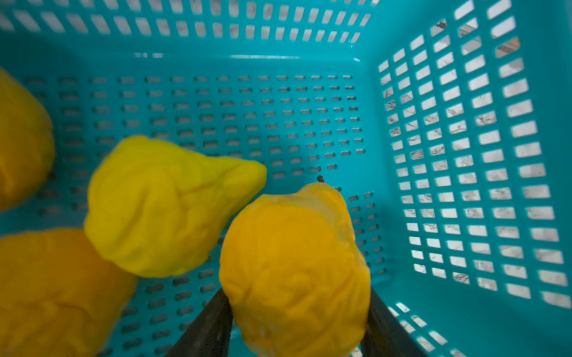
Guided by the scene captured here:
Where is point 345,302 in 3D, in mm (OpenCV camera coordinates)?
(19, 39, 69)

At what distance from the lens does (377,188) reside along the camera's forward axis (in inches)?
7.05

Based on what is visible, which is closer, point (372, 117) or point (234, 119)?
point (234, 119)

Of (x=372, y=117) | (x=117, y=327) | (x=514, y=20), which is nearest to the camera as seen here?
(x=514, y=20)

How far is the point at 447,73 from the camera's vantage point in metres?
0.132

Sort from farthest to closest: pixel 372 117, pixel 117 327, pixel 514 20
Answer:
pixel 372 117 > pixel 117 327 > pixel 514 20

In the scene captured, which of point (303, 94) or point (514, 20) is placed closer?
point (514, 20)

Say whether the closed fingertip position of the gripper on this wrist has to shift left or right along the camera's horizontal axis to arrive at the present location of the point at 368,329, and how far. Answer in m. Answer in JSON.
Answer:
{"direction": "right", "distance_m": 0.028}

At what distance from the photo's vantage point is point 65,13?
0.352 feet

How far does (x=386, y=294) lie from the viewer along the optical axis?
0.170m

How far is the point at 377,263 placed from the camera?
17.6 centimetres

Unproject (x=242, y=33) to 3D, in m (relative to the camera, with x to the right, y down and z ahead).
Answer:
(-0.032, -0.096, 0.138)

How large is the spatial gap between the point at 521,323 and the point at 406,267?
6.8 centimetres

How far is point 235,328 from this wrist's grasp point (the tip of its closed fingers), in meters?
0.072

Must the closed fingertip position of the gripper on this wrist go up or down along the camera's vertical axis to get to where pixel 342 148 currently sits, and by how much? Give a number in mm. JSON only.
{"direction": "up", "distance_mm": 77}

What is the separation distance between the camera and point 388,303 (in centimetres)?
16.4

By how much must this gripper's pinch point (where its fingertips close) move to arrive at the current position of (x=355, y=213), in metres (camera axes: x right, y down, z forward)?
(0.057, -0.025, 0.077)

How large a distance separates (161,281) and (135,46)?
0.145 m

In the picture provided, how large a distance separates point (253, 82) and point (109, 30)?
8.9 cm

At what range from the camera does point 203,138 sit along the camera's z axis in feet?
0.466

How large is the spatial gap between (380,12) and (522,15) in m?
0.076

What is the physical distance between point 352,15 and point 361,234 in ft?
0.516

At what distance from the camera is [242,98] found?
152 mm

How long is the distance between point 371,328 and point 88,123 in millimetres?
183

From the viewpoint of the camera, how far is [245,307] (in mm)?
73

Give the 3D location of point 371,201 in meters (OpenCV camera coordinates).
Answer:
(0.073, 0.016, 0.177)

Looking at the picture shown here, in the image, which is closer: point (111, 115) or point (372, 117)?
point (111, 115)
